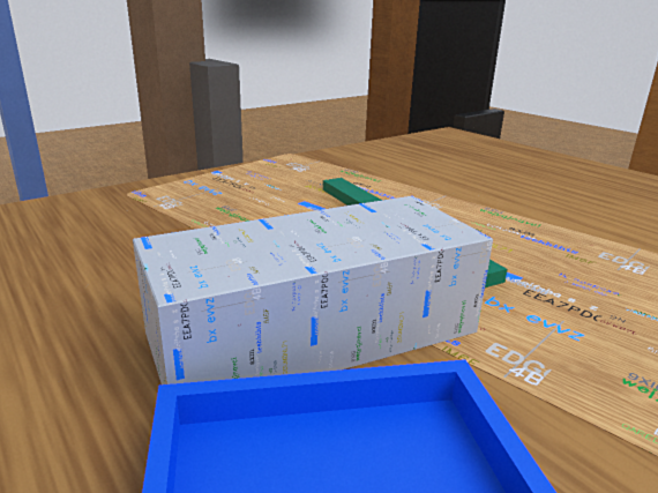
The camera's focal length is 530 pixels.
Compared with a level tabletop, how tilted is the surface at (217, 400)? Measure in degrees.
approximately 90°

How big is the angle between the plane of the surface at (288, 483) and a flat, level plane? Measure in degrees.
approximately 0°

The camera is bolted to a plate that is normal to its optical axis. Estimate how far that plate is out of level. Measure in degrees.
approximately 65°

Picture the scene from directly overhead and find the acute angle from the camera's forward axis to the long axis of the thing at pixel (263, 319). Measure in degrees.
approximately 63°

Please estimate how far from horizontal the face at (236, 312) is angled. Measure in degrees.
approximately 90°

